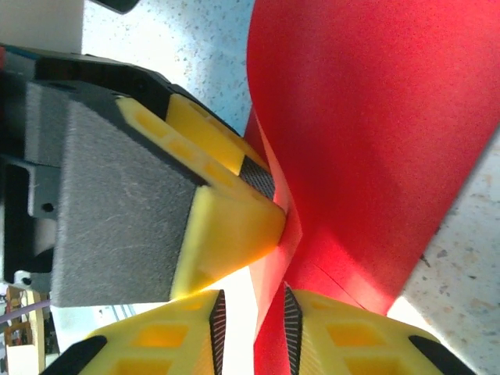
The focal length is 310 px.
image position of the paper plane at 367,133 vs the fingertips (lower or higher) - higher
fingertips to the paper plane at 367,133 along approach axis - 1.3 inches
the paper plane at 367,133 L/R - right
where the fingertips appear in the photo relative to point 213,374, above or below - above
